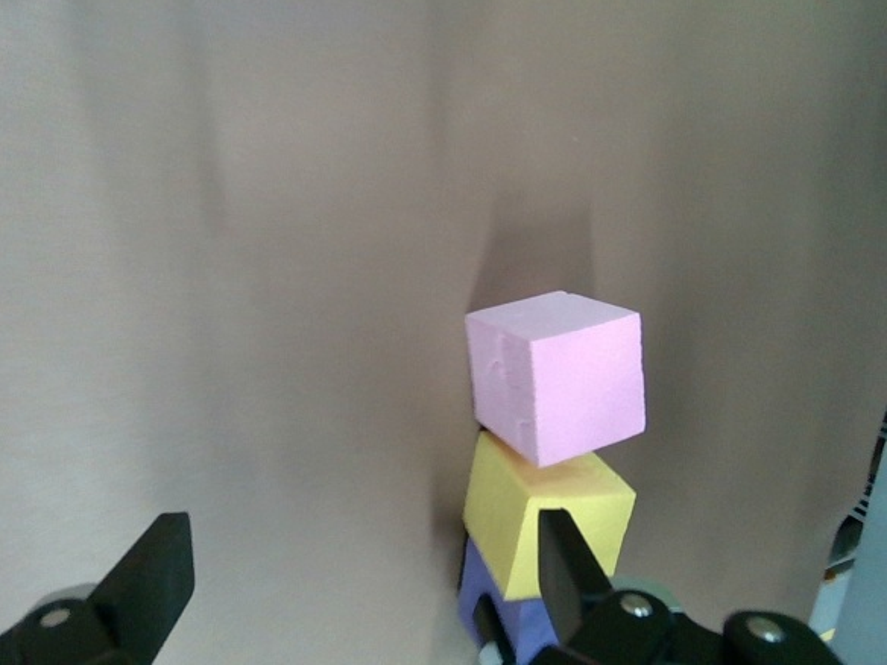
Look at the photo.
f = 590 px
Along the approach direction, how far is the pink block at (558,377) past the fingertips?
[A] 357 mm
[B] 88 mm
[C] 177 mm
[B] 88 mm
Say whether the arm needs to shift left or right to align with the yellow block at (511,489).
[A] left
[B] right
[B] right
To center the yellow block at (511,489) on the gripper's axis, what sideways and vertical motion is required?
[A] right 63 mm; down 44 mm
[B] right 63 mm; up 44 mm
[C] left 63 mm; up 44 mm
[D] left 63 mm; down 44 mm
[A] right 63 mm; down 44 mm
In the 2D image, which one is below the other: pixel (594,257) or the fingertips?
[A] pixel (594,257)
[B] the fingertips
[B] the fingertips
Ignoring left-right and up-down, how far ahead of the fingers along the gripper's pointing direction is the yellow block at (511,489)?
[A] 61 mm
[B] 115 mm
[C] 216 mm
[B] 115 mm
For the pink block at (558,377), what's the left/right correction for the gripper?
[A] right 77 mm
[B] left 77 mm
[A] right 77 mm
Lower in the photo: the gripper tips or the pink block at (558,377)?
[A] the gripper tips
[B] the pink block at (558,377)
[A] the gripper tips
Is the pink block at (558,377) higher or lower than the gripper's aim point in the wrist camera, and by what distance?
up 18 mm
